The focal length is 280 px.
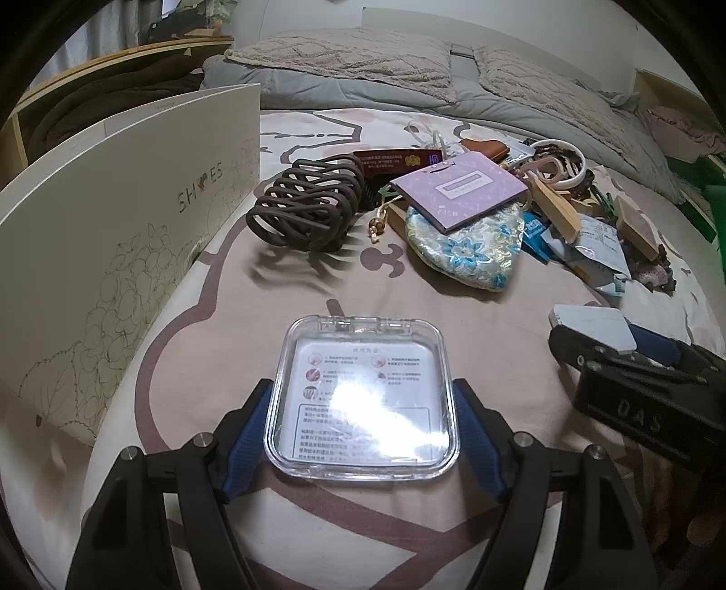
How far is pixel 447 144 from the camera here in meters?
0.25

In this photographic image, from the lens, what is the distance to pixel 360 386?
4.46 inches

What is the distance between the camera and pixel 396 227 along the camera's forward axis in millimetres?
199

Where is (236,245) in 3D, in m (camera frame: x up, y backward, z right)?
(0.046, -0.176, -0.085)

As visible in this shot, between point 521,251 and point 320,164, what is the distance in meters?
0.17

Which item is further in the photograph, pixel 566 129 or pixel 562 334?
pixel 566 129

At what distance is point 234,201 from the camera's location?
0.737 feet

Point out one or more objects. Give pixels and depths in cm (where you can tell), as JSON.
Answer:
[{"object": "patterned bedspread", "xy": [227, 327], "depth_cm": 13.5}, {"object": "clear plastic case", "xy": [363, 400]}, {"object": "upright cream shoebox lid", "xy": [114, 254]}]

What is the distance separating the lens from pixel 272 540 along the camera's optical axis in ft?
0.24

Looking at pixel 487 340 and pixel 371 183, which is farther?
pixel 371 183

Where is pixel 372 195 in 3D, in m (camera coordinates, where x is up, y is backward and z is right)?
(0.097, -0.219, 0.010)

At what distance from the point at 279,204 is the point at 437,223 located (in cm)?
10.1

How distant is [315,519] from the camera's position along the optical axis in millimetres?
80

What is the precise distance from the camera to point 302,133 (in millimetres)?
369

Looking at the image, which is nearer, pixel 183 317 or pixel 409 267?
pixel 183 317

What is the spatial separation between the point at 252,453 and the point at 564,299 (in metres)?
0.21

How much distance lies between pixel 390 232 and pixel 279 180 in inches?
3.50

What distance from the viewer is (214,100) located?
0.448 feet
